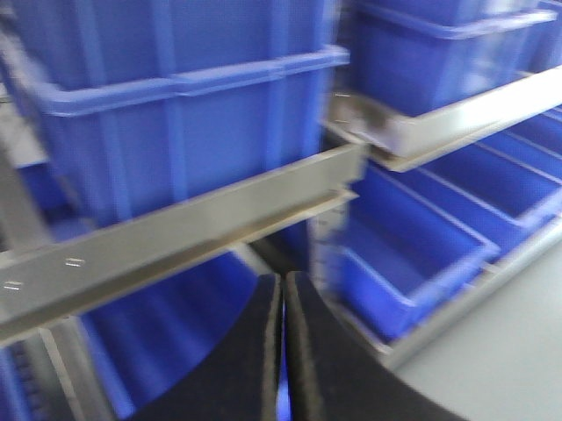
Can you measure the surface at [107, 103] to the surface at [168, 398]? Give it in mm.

About 411 mm apart.

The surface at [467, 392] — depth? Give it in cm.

Approximately 125.3 cm.

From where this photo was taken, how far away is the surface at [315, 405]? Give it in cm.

Depth: 6.1 cm.

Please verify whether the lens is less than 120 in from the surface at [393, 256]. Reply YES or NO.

YES

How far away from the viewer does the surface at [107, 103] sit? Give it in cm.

About 42.6 cm from the camera.

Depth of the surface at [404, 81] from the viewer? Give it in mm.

804 mm or so.

